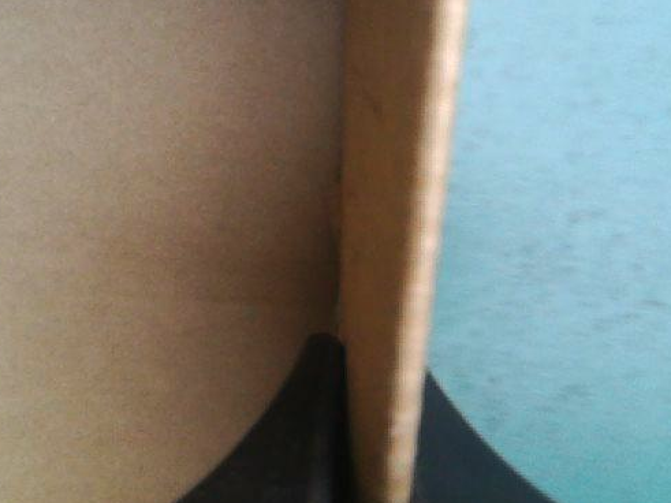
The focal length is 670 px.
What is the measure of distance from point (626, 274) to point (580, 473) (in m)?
0.054

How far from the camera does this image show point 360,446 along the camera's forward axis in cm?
9.4

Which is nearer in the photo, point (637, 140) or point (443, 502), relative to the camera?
point (443, 502)

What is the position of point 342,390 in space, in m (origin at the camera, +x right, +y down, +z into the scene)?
(0.001, 0.020, 0.102)

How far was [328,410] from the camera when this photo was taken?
93 millimetres

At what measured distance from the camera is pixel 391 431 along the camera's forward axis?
7.8 cm

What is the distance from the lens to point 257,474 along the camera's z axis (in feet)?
0.255

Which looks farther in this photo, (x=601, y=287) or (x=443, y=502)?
(x=601, y=287)

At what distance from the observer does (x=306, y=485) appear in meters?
0.075

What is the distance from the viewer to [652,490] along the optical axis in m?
0.184

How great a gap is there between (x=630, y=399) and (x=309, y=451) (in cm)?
12.5

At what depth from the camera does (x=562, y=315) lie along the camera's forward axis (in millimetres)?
171

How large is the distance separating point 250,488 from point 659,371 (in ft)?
0.452

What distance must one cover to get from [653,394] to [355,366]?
0.110 meters

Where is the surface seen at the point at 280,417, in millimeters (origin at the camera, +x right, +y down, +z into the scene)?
(-7, 22, 91)

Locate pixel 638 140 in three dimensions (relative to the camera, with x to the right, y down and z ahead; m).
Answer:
(0.074, -0.027, 0.163)

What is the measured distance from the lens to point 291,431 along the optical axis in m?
0.088

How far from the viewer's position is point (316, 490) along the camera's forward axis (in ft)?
0.247

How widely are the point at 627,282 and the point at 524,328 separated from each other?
0.094 feet
